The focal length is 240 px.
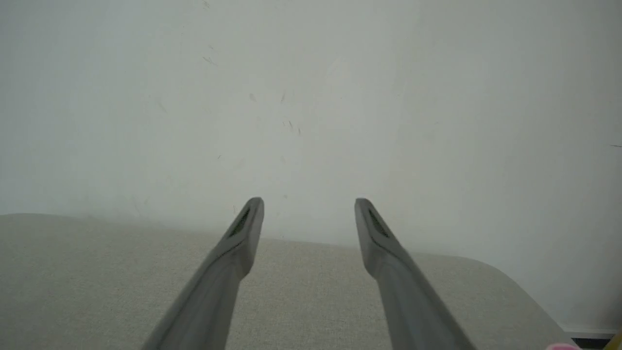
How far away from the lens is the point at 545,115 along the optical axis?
431 mm

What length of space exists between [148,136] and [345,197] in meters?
0.464

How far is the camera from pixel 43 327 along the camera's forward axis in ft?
0.787

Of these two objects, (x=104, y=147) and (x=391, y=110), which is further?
(x=104, y=147)

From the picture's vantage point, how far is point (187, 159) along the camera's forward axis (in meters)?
0.549

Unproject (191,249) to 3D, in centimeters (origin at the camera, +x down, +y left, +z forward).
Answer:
(12.7, 19.8, 40.6)

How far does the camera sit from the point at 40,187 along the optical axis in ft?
2.071

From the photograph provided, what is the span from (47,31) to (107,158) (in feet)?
0.964

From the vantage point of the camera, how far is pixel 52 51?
19.48 inches

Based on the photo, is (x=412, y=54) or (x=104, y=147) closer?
(x=412, y=54)

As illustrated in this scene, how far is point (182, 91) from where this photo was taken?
49.5cm

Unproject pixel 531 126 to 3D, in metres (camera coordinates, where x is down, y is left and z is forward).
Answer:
(-0.091, -0.425, 0.440)

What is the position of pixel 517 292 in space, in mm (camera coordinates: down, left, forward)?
(195, -345, 380)

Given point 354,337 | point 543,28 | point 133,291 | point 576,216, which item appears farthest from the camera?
point 576,216

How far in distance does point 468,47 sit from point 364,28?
0.185m

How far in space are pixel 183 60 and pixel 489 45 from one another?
56.7 cm

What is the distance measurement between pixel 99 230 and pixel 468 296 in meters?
0.647

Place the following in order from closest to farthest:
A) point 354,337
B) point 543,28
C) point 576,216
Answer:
point 354,337, point 543,28, point 576,216

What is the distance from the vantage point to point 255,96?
48.2 cm

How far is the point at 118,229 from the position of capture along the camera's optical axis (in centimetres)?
45.2

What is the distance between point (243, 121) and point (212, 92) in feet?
0.275

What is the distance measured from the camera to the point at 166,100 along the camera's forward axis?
0.506 meters

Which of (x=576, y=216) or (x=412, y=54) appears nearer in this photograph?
(x=412, y=54)
